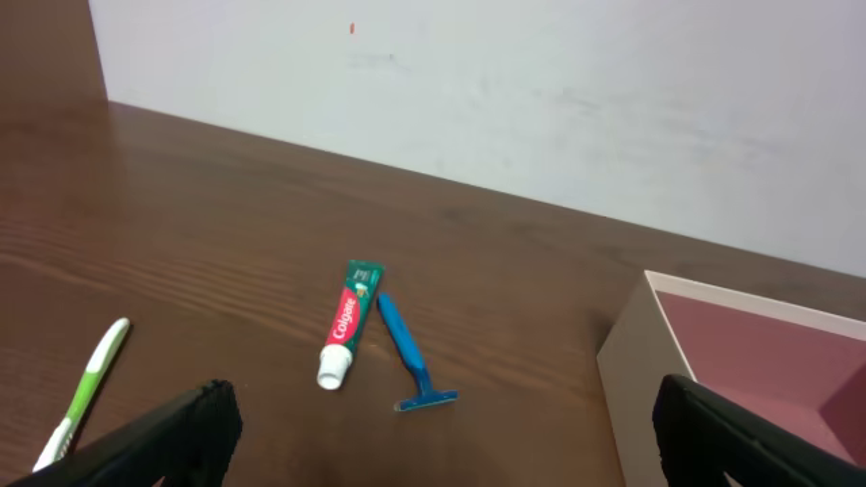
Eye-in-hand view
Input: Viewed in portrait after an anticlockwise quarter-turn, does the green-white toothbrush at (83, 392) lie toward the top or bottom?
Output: bottom
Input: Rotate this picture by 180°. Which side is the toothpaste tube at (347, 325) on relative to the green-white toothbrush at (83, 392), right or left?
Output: left
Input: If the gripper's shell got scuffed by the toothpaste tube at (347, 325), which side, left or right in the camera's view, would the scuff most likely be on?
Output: left
